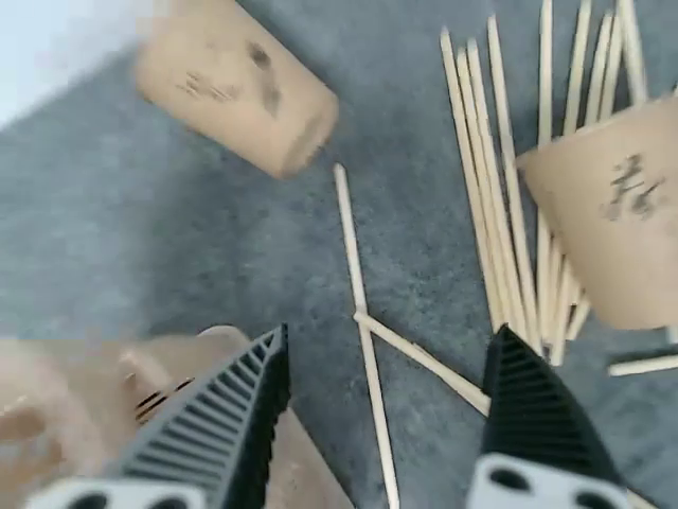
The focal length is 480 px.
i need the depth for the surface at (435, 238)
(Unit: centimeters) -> It's about 24.4 cm away.
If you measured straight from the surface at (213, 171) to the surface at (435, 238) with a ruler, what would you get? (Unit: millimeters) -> Around 126 mm.
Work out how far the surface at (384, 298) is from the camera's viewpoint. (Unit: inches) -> It's 9.7 in away.
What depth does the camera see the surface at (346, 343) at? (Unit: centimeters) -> Maybe 24.8 cm.
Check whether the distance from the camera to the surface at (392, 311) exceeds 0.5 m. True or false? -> False
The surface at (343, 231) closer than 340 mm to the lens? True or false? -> True
